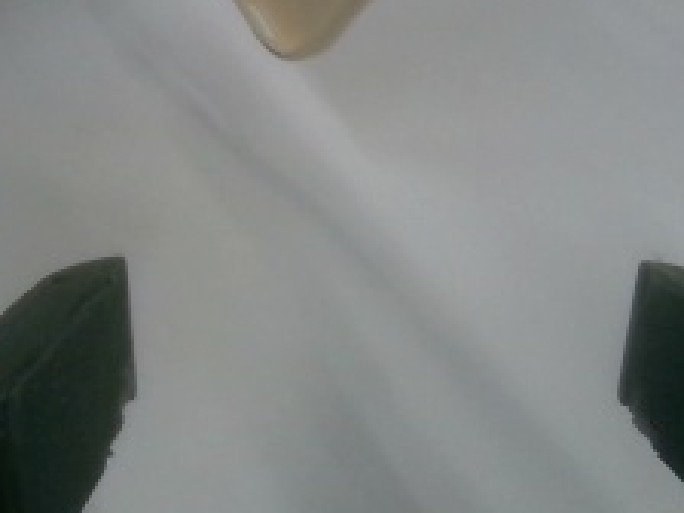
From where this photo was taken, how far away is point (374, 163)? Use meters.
0.221 meters
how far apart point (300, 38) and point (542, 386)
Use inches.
4.5 inches
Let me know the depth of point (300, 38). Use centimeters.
18.3 centimeters
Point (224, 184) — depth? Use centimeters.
21.4 centimeters
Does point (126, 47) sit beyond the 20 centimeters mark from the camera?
Yes
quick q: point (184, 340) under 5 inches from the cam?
No
